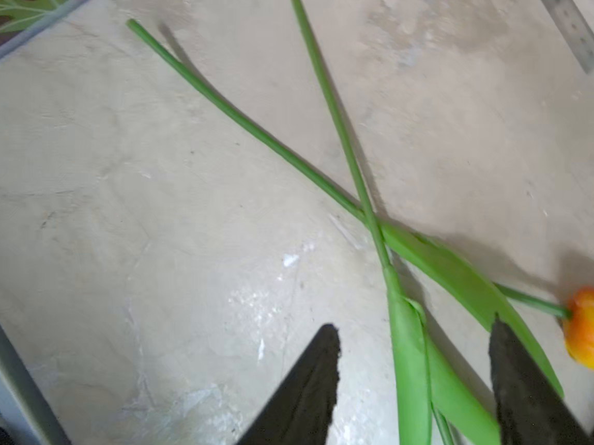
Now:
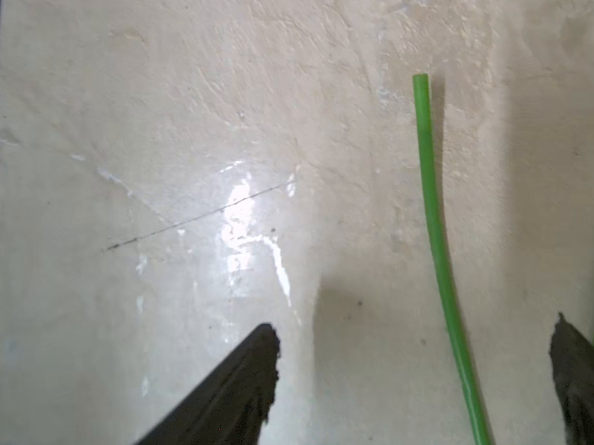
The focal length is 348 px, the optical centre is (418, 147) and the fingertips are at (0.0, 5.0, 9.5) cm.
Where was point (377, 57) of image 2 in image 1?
[122, 38]
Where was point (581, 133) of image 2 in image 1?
out of view
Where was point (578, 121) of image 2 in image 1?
out of view
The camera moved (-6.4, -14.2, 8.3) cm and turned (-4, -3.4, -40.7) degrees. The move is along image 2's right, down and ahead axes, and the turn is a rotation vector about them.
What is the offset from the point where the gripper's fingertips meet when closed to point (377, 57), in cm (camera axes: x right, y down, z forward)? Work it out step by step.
Same point in image 1: (122, 38)
Lens distortion: small
Corrected for the turn = (122, 38) rotated by (4, 3.4, 40.7) degrees = (291, -145)
Disparity in y = -145 - 57 = -202 px
Pixels from centre = -145 - 147 = -292 px
Depth = (focal length * move down - pixels from centre * move ahead) / disparity = (348 * (-14.2) - (-292) * 8.3) / (-202) = (-4941.6 - (-2423.6)) / (-202) = -2518 / (-202) = 12.5 cm
Right of the camera: about -1.5 cm
Down from the camera: about -3.0 cm
Offset = (right, down, depth) - fingertips = (-1.5, -3.0, 12.5) - (0.0, 5.0, 9.5) = (-1.5, -8.0, 3.0) cm
Is that point where the fingertips would close? no
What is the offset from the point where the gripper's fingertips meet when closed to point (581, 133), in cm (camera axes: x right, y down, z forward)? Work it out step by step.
Same point in image 1: out of view, so can't triangulate
Depth: about 13.2 cm
Right of the camera = (x - centre x) * depth / focal length = (581 - 418) * 13.2 / 348 = 6.2 cm
Down from the camera = (y - centre y) * depth / focal length = (133 - 147) * 13.2 / 348 = -0.5 cm
Offset = (right, down, depth) - fingertips = (6.2, -0.5, 13.2) - (0.0, 5.0, 9.5) = (6.2, -5.5, 3.7) cm
Is that point where the fingertips would close? no
